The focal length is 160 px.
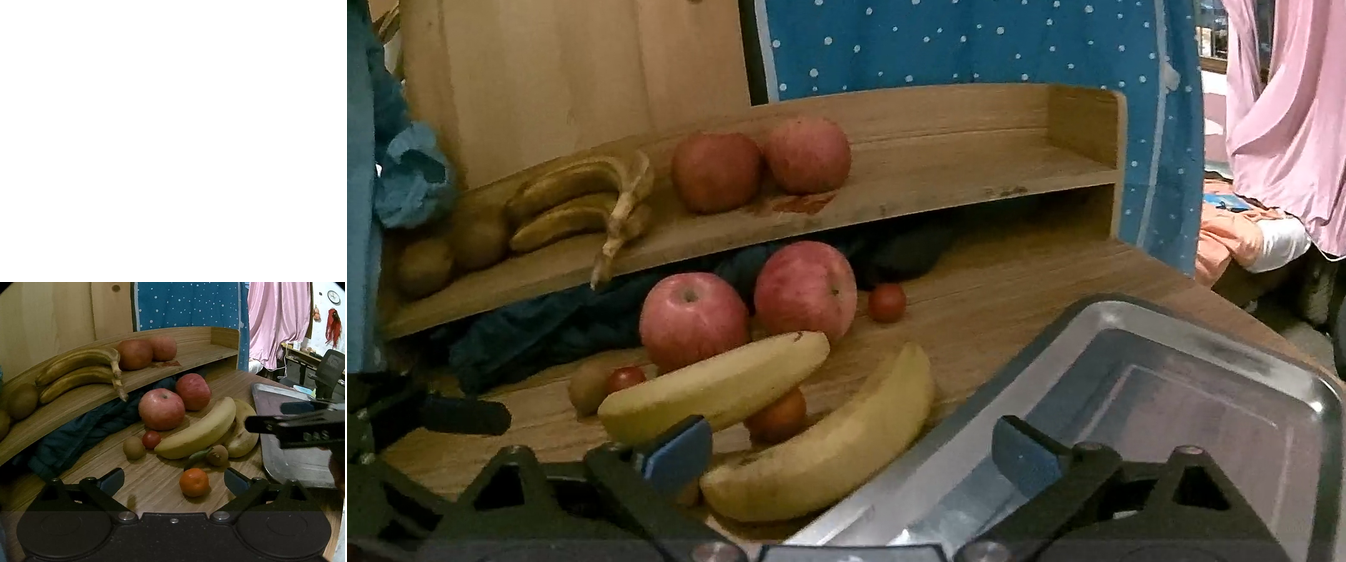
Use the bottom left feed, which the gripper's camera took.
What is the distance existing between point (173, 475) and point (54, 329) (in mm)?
315

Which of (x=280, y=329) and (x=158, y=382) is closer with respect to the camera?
(x=158, y=382)

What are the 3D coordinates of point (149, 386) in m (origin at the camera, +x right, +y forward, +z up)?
(-0.041, 0.271, 0.077)

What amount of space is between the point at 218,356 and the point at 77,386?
0.33 meters

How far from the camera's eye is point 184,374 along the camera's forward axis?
1.089 ft

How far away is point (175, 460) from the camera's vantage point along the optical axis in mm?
200

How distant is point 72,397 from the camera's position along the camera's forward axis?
0.672 ft

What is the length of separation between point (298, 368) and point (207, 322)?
1.85 m

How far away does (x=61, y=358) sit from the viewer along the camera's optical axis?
193 mm

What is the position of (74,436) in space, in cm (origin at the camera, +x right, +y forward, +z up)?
(-12.9, 18.2, -0.7)

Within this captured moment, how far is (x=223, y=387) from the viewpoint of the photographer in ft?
1.20

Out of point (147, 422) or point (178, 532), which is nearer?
point (178, 532)

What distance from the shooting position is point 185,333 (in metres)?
0.39

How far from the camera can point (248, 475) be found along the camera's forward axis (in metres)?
0.17

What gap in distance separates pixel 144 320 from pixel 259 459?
366 millimetres

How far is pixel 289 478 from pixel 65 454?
0.28 m

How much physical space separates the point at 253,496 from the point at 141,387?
238 millimetres

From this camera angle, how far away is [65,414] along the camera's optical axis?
0.567ft

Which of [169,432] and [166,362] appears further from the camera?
[166,362]

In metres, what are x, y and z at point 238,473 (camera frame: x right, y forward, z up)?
(0.051, 0.117, -0.034)

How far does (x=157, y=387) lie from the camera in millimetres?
272

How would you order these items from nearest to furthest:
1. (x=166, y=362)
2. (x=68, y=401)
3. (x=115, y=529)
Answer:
(x=115, y=529) < (x=68, y=401) < (x=166, y=362)

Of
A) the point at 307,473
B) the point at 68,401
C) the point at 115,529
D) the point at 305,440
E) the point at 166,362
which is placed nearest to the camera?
the point at 115,529
